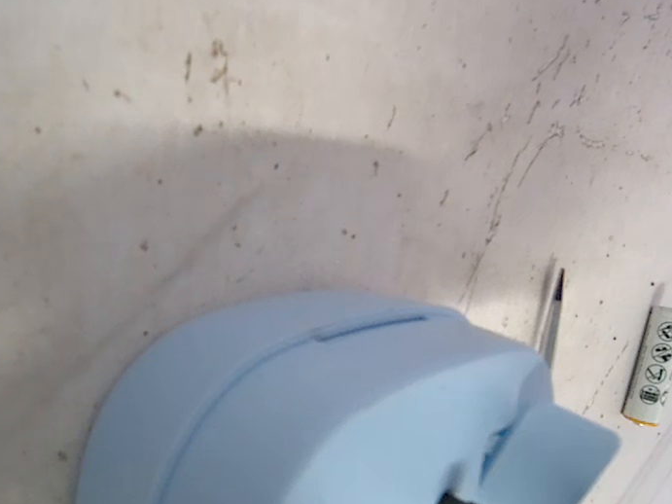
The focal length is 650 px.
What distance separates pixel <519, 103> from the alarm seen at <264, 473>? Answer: Approximately 5.2 in.
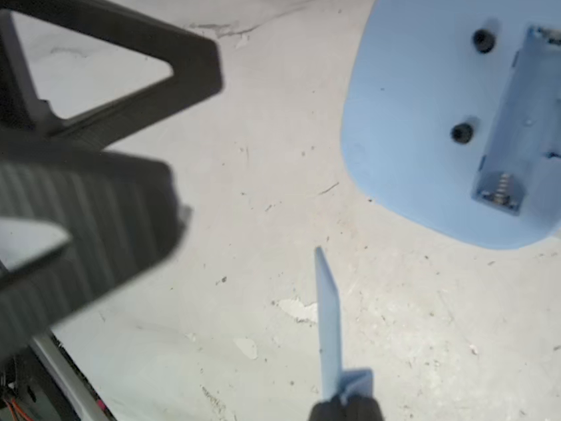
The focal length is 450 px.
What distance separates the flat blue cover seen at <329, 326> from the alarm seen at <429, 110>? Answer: Approximately 3.5 in.
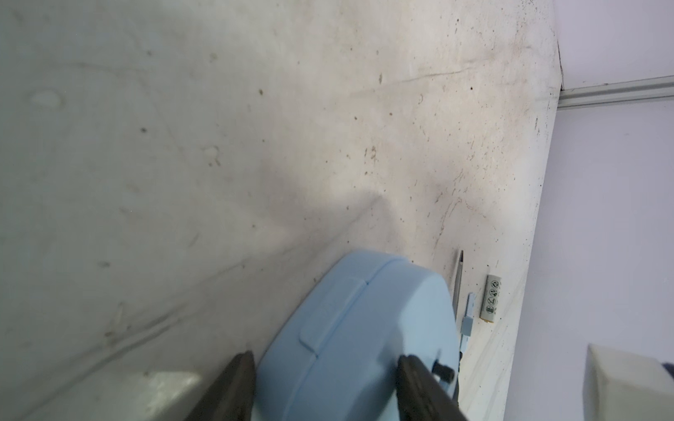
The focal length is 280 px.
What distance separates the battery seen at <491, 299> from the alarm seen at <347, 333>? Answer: Approximately 11.4 in.
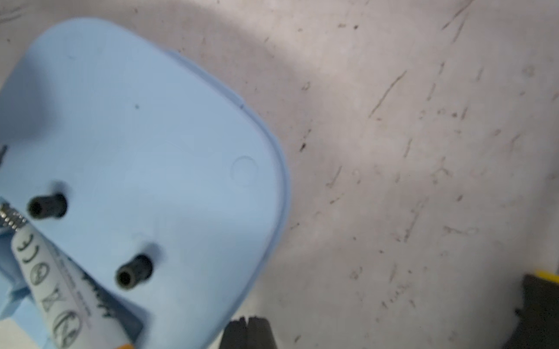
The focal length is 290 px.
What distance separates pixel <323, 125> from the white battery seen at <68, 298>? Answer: Approximately 3.7 in.
